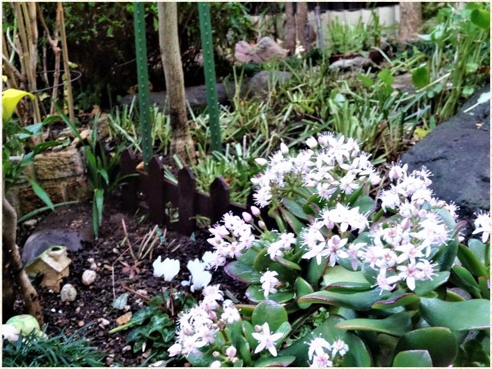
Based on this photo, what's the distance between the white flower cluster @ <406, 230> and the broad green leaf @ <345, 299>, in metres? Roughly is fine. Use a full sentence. The straight-line distance between the white flower cluster @ <406, 230> and the broad green leaf @ <345, 299> is 0.05 metres.
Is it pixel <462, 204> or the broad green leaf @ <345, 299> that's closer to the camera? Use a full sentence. Depth-wise, of pixel <462, 204> and the broad green leaf @ <345, 299>, the nearer is the broad green leaf @ <345, 299>.
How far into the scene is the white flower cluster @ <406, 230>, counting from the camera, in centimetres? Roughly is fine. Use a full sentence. From where the picture was taken, the white flower cluster @ <406, 230> is about 42 centimetres away.
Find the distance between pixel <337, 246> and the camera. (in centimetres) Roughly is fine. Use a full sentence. Measured from the camera, pixel <337, 246> is 43 centimetres away.
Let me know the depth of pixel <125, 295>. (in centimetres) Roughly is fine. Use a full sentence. The distance from the camera to pixel <125, 295> is 65 centimetres.
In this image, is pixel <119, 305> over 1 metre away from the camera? No
